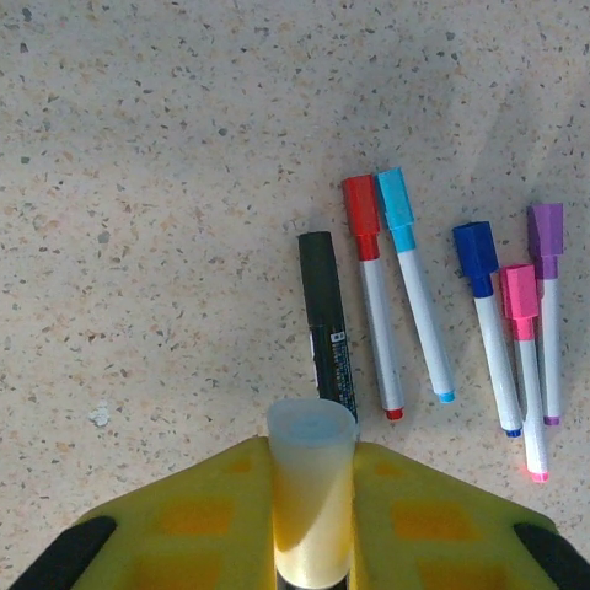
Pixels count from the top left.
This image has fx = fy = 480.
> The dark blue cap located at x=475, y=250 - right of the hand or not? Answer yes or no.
yes
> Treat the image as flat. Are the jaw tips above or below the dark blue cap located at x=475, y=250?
In the image, the jaw tips are below the dark blue cap located at x=475, y=250.
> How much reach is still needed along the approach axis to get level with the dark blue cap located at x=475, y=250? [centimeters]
Close to 13 cm.
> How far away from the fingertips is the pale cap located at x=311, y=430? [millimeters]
About 13 mm from the pale cap located at x=311, y=430.
